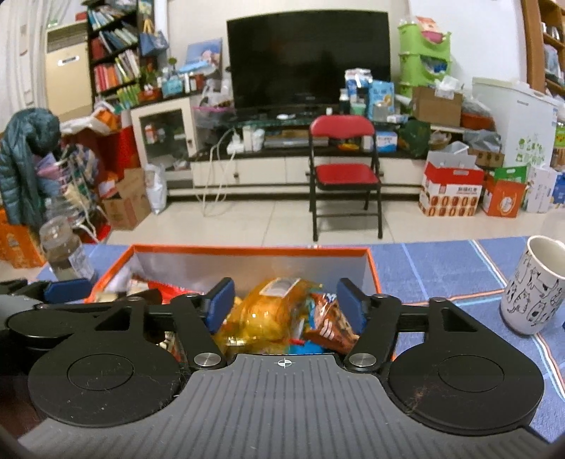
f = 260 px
**In this image, which is closer: the point at (196, 191) or the point at (216, 297)?**
point at (216, 297)

**How far does the point at (212, 53) lie from the point of view of this shot in cm? Number only.**
167

**State how much farther from the camera the point at (129, 154) is than the point at (376, 249). In cm, please. Number only.**
110

**Tell me if the point at (410, 295) is nearer to the camera than 70 centimetres. Reply YES or NO.**
YES

**Tell me how far into the scene the point at (331, 52) sits, measured from the camera. In cm, please. Number only.**
135

